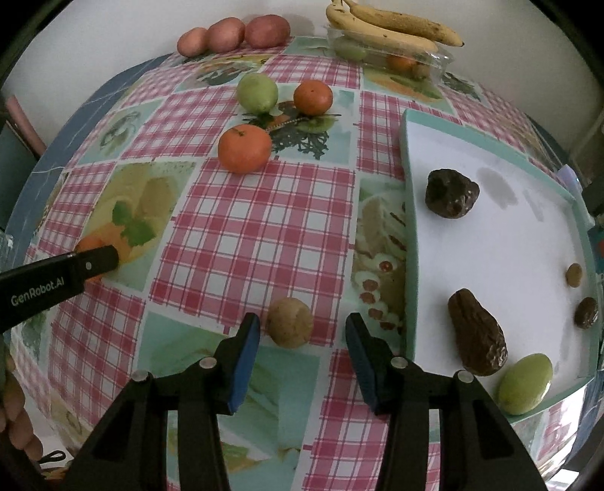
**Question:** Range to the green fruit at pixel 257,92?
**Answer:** About 17.3 centimetres.

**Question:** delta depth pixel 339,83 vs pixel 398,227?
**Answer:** About 6.9 centimetres.

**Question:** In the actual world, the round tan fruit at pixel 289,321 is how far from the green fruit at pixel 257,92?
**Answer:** About 19.0 centimetres.

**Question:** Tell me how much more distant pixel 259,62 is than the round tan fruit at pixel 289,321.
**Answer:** About 15.3 centimetres.

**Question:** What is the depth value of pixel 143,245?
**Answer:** About 14.6 centimetres.

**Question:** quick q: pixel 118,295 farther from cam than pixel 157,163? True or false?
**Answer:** False.

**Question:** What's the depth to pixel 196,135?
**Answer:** About 19.2 centimetres.

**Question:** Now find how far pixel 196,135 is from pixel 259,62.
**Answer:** About 17.4 centimetres.

